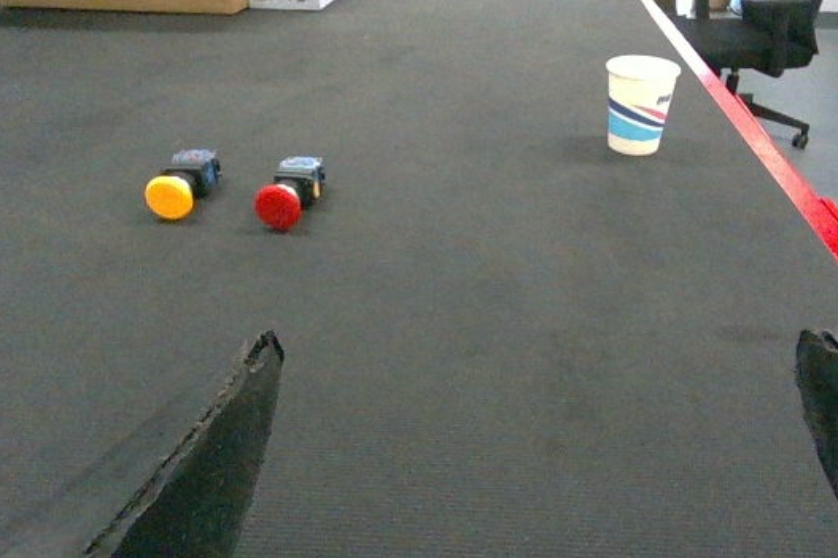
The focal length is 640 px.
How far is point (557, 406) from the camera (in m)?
0.381
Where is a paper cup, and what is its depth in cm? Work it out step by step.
Location: (641, 81)
Opposite edges: (643, 56), (643, 155)
Size in the image = 155 - 56 = 99 px
Real size ≈ 10.4 cm
Distance from the camera = focal length × real size / size in the image = 640 × 10.4 / 99 = 67.2 cm
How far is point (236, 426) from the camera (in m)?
0.084
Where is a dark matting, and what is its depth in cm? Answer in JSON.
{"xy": [538, 328], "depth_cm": 44.1}
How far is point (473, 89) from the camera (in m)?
0.854
